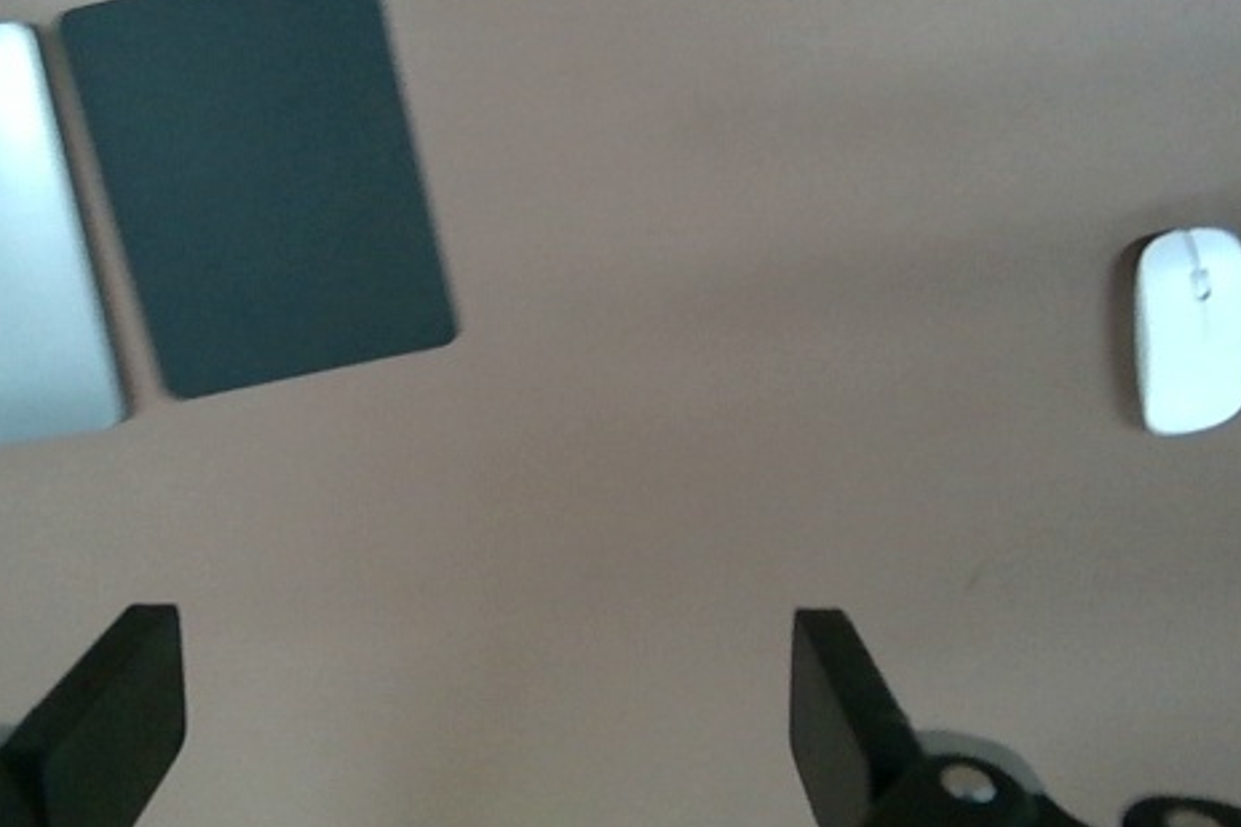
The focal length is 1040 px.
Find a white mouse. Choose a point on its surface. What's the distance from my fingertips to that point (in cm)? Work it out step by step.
Where the fingertips would meet: pixel (486, 663), depth ≈ 16.4 cm
White mouse: pixel (1194, 271), depth ≈ 53.5 cm
Forward = object depth - fingertip depth = 53.5 - 16.4 = 37.1 cm
Right of the fingertips ≈ 34.4 cm
Down from the fingertips ≈ -6.2 cm
Straight-line distance = √(forward² + right² + down²) = √(37.1² + 34.4² + (-6.2)²) = 51.0 cm
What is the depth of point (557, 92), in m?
0.526
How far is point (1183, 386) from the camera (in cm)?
54.7
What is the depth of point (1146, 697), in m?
0.608
